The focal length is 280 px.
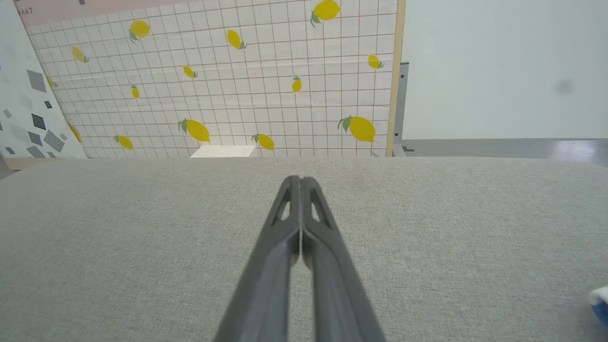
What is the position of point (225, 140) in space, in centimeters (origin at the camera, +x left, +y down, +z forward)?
(28.3, -11.2, 101.1)

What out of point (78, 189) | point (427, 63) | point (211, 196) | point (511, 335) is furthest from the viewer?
point (427, 63)

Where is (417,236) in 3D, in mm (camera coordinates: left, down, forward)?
(-110, 63, 281)

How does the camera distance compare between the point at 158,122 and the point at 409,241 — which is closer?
the point at 409,241

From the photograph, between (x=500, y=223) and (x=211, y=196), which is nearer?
(x=500, y=223)

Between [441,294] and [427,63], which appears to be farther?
[427,63]

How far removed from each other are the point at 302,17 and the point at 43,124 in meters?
1.163

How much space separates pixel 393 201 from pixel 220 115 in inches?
30.54

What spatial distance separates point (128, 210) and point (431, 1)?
972 mm

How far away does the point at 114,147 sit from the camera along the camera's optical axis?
3.638ft

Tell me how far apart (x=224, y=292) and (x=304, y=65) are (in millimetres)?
727

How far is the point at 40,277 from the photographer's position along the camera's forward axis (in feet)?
0.867

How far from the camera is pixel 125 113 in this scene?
1.012 metres

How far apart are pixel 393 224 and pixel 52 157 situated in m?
1.523

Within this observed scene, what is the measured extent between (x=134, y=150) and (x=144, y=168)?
768mm

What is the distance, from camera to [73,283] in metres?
0.256

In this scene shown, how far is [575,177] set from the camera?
366 millimetres

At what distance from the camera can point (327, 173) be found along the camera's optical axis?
40.0 cm

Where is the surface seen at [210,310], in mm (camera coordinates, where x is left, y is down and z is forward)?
(75, 112, 228)

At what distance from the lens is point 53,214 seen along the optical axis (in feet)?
1.160

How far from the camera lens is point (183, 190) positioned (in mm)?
381

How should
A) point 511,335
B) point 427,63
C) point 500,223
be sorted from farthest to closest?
1. point 427,63
2. point 500,223
3. point 511,335

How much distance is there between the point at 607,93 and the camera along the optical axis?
90.8 centimetres
